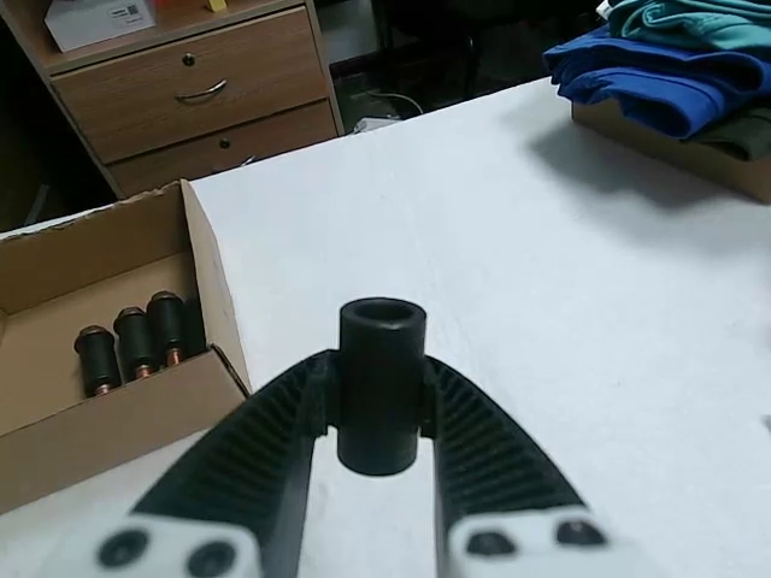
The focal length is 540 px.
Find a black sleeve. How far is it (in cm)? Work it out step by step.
Position in the image: (382, 363)
Edge pixels: (377, 476), (385, 298)
Size in pixels = sqrt((385 - 377)^2 + (476 - 298)^2) = 178 px
Actual size ≈ 4.3 cm
Distance from the camera = focal length * actual size / size in pixels = 540 * 4.3 / 178 = 13.0 cm
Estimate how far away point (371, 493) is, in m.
0.234
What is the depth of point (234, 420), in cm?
10.6
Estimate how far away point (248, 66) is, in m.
0.970
